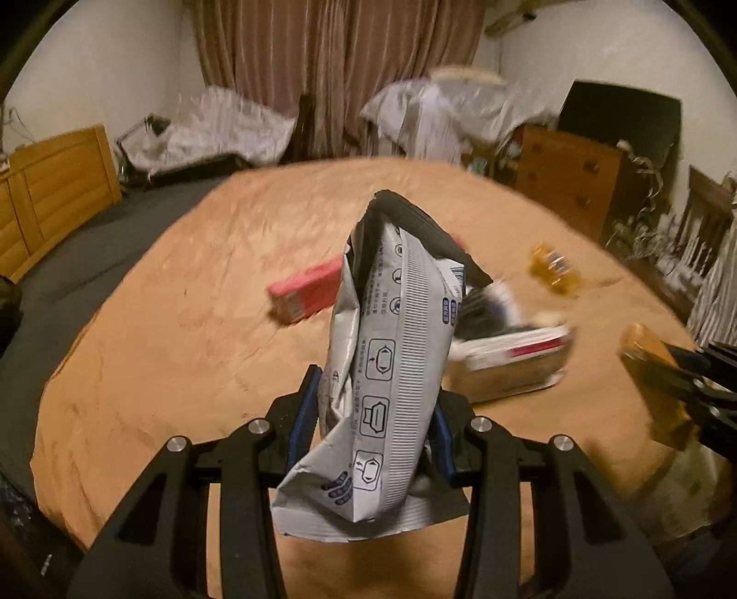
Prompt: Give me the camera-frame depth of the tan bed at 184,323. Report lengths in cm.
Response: It's roughly 31.2 cm from the lens.

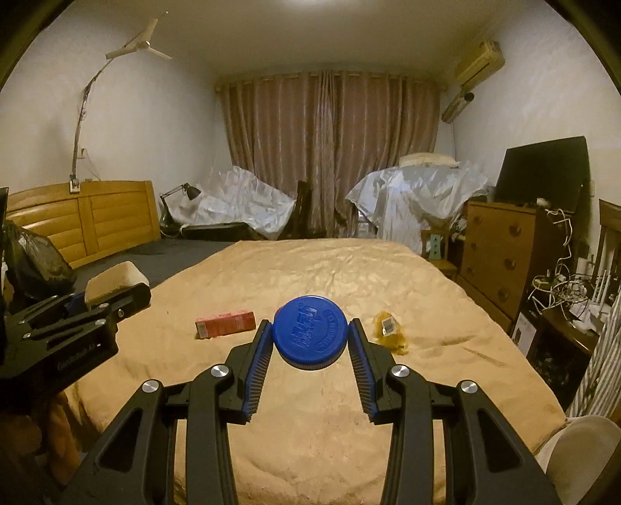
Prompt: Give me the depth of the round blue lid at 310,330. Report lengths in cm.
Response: It's roughly 10.8 cm from the lens.

